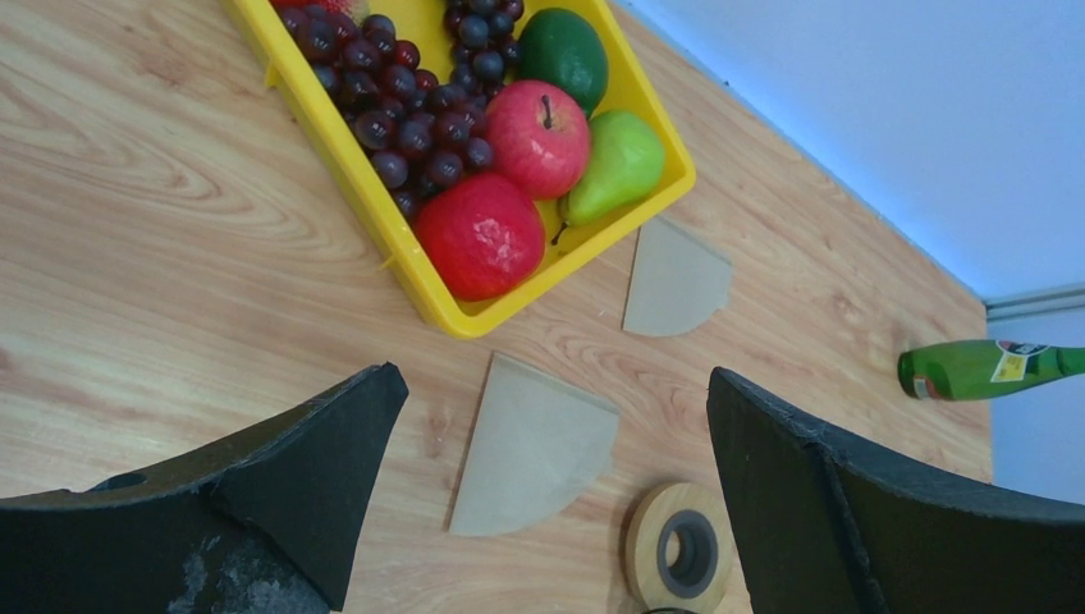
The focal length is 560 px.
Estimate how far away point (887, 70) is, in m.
0.534
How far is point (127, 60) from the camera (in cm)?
29.4
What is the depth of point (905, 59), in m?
0.519
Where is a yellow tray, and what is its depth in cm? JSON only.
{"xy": [465, 320], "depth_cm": 30.4}
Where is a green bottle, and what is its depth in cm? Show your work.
Location: (974, 370)
Opposite edges: (990, 340), (993, 397)
Apparent span = sqrt((993 - 990)^2 + (397 - 340)^2) = 57 px
Real span ≈ 6.0 cm
Distance from the camera = focal length * real span / apparent span = 560 * 6.0 / 57 = 58.9 cm
